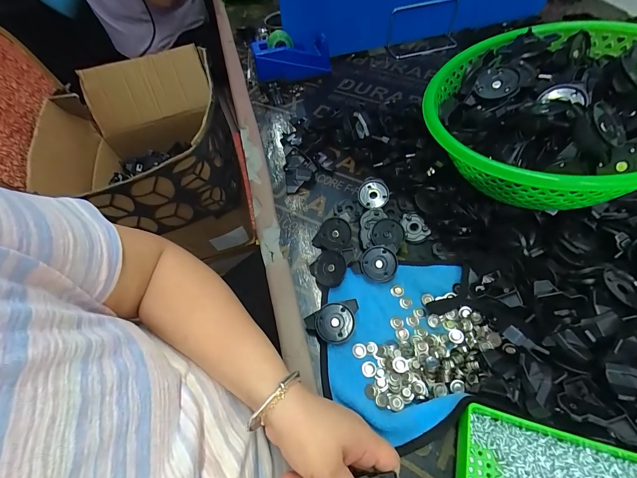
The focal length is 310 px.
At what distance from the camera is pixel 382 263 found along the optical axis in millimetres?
378

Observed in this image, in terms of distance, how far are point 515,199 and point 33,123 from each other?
835mm

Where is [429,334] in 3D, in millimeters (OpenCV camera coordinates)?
(122, 105, 343)

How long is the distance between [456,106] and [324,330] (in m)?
0.295

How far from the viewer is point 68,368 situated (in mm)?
193

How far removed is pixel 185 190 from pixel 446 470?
1.772 ft

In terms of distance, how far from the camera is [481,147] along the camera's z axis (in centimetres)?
33.4

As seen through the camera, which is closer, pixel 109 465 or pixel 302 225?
pixel 109 465

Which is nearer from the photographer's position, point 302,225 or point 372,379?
point 372,379

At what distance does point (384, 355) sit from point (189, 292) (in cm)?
21.3

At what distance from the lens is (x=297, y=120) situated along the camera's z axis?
54.3cm

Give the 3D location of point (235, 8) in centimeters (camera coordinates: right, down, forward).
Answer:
(-22.9, -63.6, 85.9)

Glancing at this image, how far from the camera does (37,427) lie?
0.169 metres

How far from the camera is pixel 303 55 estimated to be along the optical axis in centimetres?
58.0

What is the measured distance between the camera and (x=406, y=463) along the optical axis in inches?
11.26

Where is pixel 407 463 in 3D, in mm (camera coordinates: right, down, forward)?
(82, 205, 286)

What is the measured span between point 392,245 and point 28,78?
2.636ft

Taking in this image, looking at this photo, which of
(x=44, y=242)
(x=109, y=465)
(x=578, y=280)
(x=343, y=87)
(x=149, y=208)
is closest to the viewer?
(x=109, y=465)

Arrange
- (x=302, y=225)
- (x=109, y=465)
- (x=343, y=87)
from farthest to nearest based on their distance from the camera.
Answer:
(x=343, y=87) > (x=302, y=225) > (x=109, y=465)

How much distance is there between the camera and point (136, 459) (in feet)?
0.672

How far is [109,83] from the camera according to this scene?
29.04 inches

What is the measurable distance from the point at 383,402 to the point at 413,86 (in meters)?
0.541

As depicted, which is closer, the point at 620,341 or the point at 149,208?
the point at 620,341
